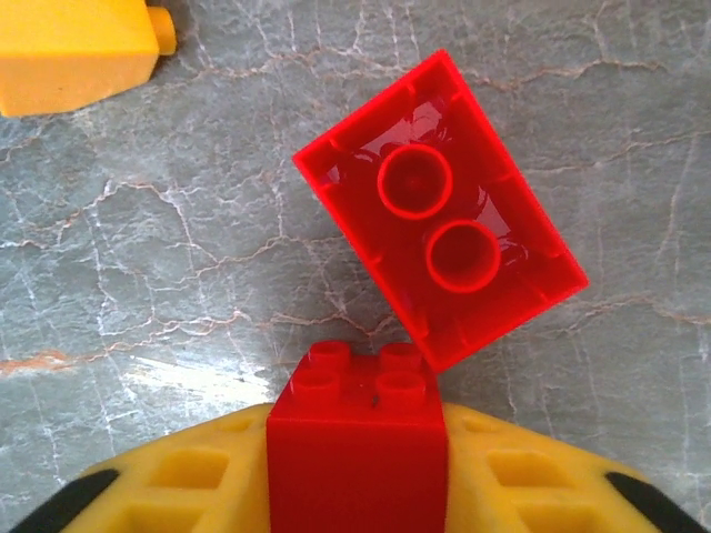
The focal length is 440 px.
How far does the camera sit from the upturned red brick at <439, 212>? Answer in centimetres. Estimated at 8.3 cm.
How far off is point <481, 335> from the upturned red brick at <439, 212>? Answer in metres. About 0.024 m apart.
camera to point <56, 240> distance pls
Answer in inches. That's 4.3 in.
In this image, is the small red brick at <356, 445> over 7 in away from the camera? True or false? false
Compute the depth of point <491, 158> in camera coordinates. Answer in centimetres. The depth is 7.6 cm.
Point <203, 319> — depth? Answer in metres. Around 0.109 m.
